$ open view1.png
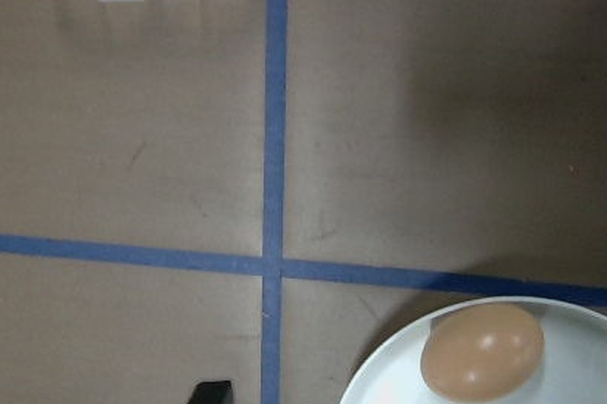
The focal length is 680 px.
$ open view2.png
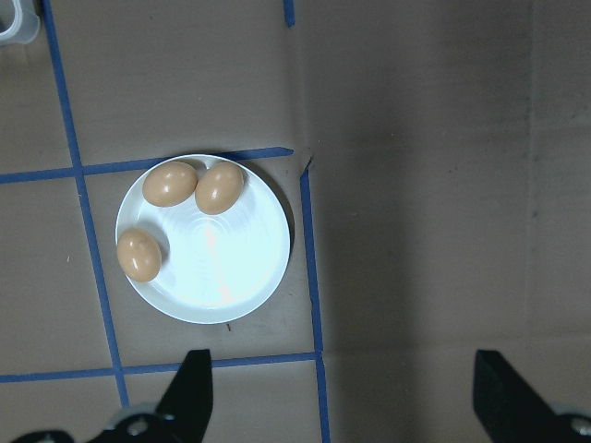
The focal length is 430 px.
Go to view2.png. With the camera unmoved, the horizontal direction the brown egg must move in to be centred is right.
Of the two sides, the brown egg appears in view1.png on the right.
